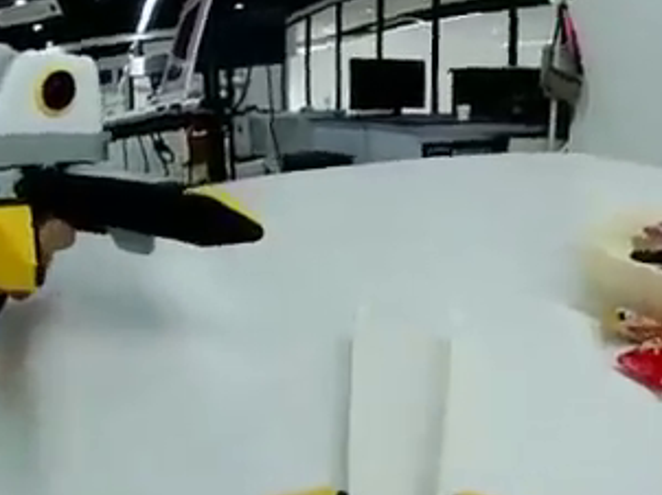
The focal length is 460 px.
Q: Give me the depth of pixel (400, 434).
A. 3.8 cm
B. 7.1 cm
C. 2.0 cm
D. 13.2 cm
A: D
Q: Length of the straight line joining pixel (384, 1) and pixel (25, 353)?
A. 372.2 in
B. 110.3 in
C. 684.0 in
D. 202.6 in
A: D
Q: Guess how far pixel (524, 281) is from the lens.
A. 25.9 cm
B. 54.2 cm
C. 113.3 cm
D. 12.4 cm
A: A
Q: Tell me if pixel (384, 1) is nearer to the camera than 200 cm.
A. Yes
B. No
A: B
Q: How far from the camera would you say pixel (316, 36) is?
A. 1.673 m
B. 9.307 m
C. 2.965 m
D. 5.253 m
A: D
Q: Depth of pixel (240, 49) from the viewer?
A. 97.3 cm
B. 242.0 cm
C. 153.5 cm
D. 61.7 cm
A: B
